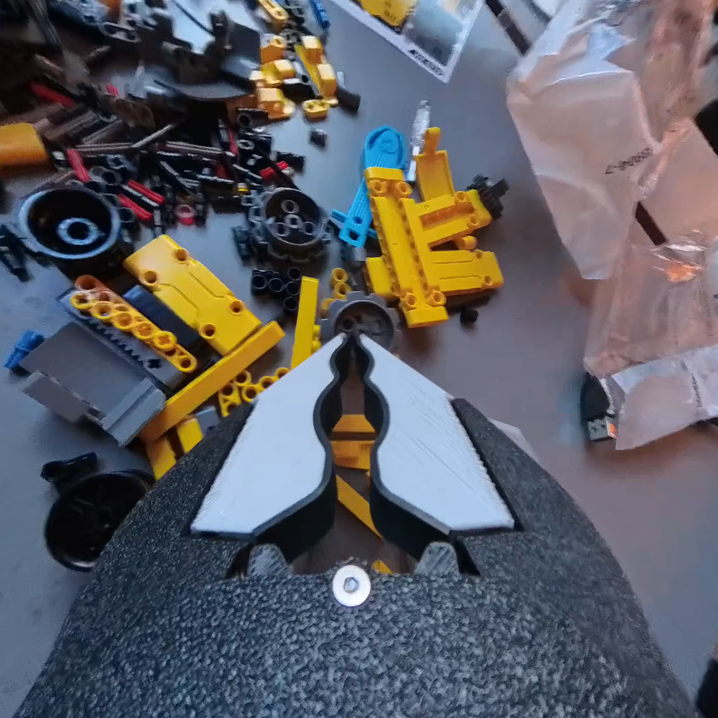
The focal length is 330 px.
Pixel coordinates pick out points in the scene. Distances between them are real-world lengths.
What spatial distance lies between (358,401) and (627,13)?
22.7 cm

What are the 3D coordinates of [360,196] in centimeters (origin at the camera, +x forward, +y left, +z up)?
(18.5, 0.0, 8.7)

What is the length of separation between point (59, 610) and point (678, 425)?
1.042 feet

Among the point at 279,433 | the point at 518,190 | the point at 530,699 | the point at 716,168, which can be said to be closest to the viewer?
the point at 530,699

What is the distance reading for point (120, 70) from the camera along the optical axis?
0.167 m

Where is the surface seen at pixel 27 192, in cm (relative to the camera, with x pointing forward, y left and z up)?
(14.0, 13.9, 6.9)

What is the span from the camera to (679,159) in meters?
0.327

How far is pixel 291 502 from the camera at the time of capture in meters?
0.067

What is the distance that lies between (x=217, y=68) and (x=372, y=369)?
179 millimetres

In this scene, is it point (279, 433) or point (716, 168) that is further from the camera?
point (716, 168)

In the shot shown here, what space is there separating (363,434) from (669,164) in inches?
15.32

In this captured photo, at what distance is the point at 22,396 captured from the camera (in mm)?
123

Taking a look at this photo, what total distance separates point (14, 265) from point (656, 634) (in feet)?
1.220

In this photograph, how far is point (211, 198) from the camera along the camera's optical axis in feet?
0.537

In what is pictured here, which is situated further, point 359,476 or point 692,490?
point 692,490

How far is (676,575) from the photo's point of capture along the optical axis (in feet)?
0.679

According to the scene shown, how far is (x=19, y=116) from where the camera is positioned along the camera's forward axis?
14.2cm

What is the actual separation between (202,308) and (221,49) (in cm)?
13.5

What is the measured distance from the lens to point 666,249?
20.7 centimetres

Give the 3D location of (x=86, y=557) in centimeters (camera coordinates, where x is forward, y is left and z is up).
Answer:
(10.4, 8.9, -6.5)

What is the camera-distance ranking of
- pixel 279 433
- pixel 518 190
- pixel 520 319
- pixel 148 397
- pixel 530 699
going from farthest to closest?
1. pixel 518 190
2. pixel 520 319
3. pixel 148 397
4. pixel 279 433
5. pixel 530 699

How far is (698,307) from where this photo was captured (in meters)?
0.224
